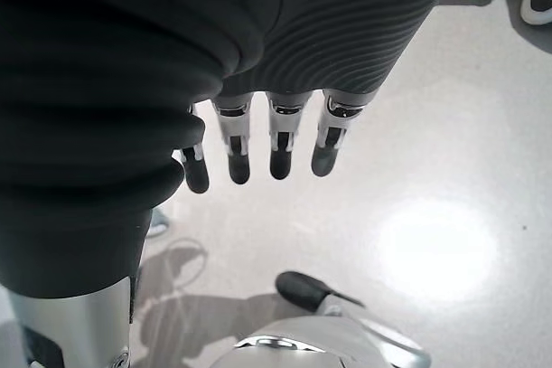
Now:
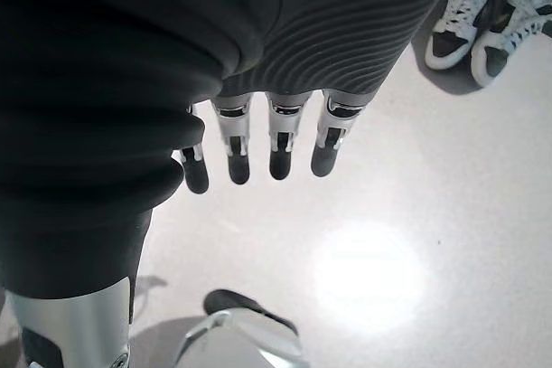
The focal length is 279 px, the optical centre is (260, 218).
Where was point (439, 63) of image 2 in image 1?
[539, 18]
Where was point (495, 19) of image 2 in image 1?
out of view
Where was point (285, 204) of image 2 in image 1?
[352, 189]
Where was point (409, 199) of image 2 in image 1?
[493, 180]
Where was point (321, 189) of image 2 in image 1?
[390, 172]
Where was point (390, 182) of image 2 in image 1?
[471, 161]
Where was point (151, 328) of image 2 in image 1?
[231, 301]
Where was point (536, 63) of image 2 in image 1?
out of view
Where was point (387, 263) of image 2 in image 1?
[462, 249]
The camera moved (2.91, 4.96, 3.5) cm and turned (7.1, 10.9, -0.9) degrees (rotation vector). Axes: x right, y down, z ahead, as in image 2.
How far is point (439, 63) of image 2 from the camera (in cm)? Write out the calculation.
Same point in image 1: (539, 18)
Lens distortion: too large to triangulate
Depth ≈ 72.0 cm
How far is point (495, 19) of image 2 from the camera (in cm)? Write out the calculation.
Same point in image 1: out of view, so can't triangulate
Depth ≈ 65.8 cm
